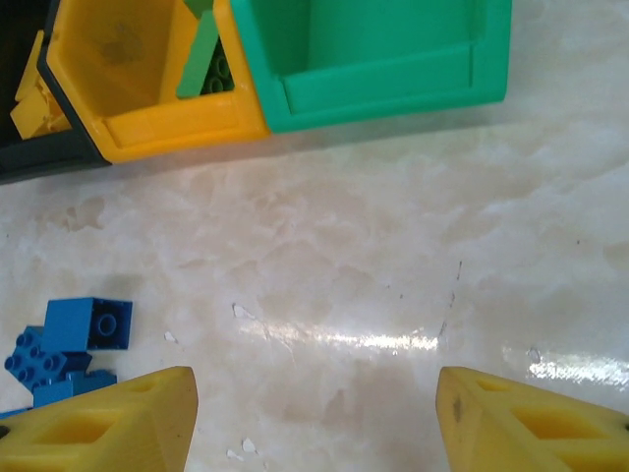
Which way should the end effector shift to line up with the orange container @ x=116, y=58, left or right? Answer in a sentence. To center on the orange container @ x=116, y=58, the arm must translate left.
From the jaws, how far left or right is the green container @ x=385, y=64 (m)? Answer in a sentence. Lining my fingers up with the green container @ x=385, y=64 takes a sideways move of 0.034 m to the right.
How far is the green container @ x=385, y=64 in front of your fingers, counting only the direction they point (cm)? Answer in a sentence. Measured along the approach axis, the fingertips are short of the green container @ x=385, y=64 by 13.3 cm.
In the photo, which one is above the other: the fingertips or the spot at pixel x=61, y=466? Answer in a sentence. The fingertips appear above the spot at pixel x=61, y=466 in the photo.
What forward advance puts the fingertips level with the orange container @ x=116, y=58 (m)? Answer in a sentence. Depth-wise, along the approach, the orange container @ x=116, y=58 lies in front of the fingers by 0.214 m.
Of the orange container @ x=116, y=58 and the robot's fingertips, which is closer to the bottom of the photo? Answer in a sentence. The robot's fingertips are closer to the bottom edge than the orange container @ x=116, y=58.
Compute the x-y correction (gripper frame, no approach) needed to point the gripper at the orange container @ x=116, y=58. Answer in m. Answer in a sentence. Aligning the claw with the orange container @ x=116, y=58 in gripper coordinates takes 0.132 m to the left and 0.070 m up.
